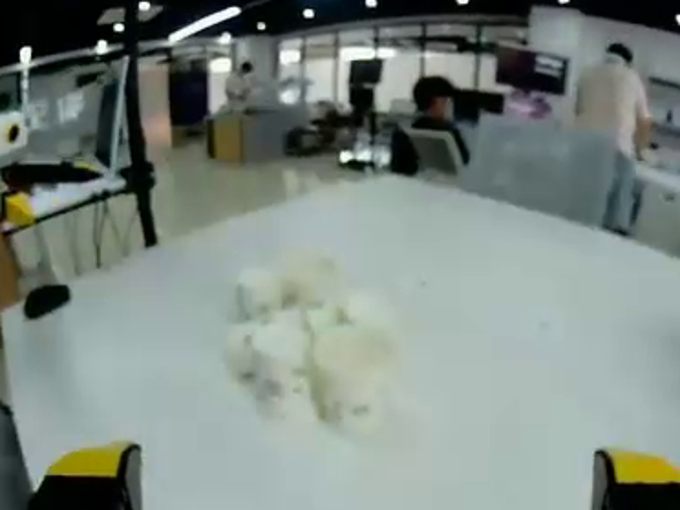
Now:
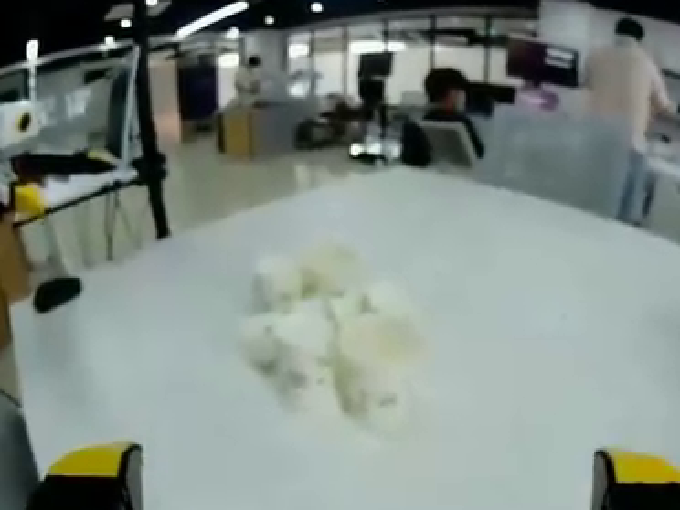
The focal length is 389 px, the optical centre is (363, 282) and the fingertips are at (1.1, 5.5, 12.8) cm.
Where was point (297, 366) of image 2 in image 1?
[273, 375]
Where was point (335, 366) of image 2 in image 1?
[311, 376]
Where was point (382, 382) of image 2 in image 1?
[358, 392]
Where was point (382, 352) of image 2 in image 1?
[357, 362]
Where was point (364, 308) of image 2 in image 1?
[341, 319]
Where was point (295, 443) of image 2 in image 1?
[279, 450]
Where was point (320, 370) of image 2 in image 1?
[296, 379]
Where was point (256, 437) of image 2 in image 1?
[237, 443]
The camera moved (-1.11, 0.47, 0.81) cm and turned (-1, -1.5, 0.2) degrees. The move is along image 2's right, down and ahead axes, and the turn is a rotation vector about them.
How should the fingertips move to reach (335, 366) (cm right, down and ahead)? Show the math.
Match in image 1: (311, 376)
Lens distortion: too large to triangulate
Depth ≈ 32.4 cm
Right of the camera ≈ -2.4 cm
Down from the camera ≈ 7.2 cm
From the fingertips = (right, down, depth) - fingertips = (-2.4, 7.2, 32.4) - (1.1, 5.5, 12.8) = (-3.5, 1.7, 19.6) cm
If I closed now, would that point be between the fingertips? no
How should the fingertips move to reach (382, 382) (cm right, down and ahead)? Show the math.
Match in image 1: (358, 392)
Lens distortion: too large to triangulate
Depth ≈ 31.0 cm
Right of the camera ≈ 1.6 cm
Down from the camera ≈ 8.2 cm
From the fingertips = (right, down, depth) - fingertips = (1.6, 8.2, 31.0) - (1.1, 5.5, 12.8) = (0.5, 2.7, 18.2) cm
If I closed now, would that point be between the fingertips? no
